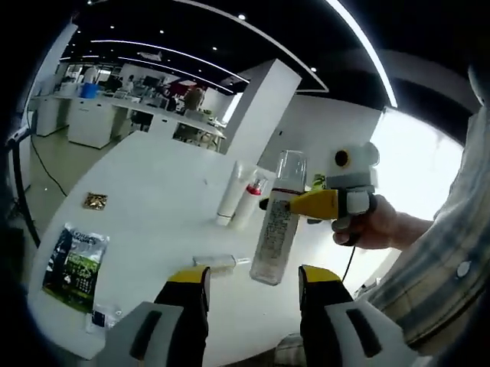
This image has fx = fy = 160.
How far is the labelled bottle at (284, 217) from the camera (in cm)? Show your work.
Actual size ≈ 2.6 cm
Edge pixels: (265, 213), (297, 221)
Apparent size = sqrt((297 - 265)^2 + (221 - 213)^2) = 33 px
Distance from the camera = focal length * actual size / apparent size = 160 * 2.6 / 33 = 12.6 cm
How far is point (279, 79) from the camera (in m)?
2.32
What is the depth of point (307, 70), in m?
2.20
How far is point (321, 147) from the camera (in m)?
2.71
